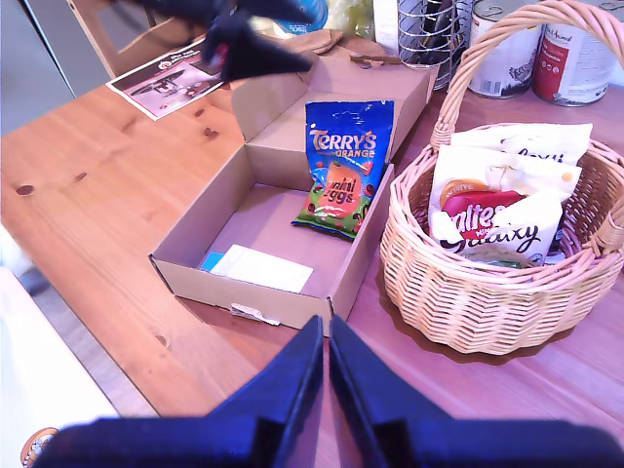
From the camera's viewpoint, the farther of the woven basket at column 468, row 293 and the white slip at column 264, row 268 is the white slip.
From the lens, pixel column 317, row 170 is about 531 millimetres away.
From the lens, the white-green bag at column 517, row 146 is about 405 millimetres away.
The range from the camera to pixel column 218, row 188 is 529 millimetres.
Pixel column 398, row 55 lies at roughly 734 millimetres from the camera.
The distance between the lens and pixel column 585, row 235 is 437 millimetres.
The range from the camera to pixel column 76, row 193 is 650 millimetres.
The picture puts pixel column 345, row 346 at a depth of 108 millimetres.
